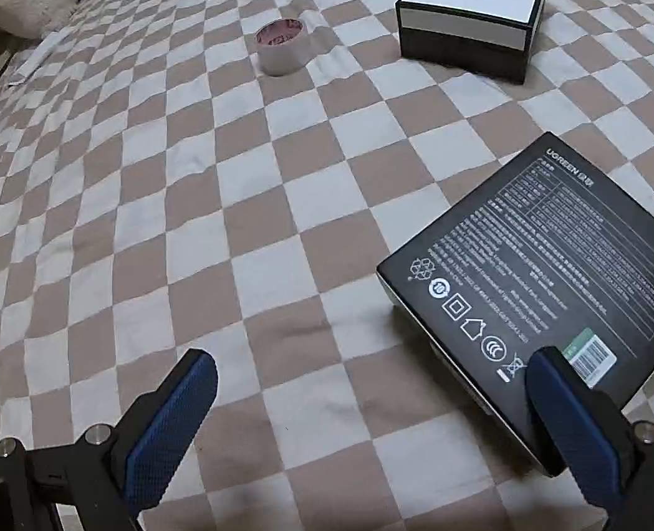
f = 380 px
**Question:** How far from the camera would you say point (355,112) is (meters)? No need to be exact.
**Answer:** Roughly 0.23 m from the viewpoint.

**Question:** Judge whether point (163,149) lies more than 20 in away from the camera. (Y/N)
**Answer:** N

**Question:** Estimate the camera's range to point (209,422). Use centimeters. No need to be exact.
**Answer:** 16 cm from the camera.

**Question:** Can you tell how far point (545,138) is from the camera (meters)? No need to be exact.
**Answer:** Roughly 0.14 m.

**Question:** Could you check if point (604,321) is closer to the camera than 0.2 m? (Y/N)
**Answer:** Y

